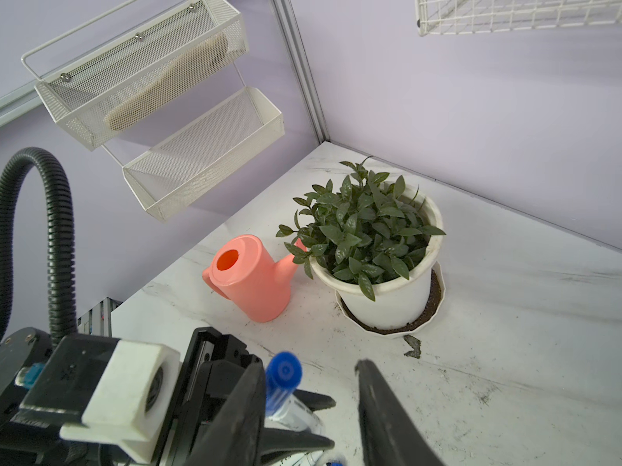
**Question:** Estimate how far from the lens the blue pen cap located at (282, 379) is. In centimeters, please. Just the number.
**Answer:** 11.2

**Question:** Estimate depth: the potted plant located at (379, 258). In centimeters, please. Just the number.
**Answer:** 27.2

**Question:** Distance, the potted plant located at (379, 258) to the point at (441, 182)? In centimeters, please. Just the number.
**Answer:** 35.9

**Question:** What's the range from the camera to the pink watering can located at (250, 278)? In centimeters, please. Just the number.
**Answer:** 39.0

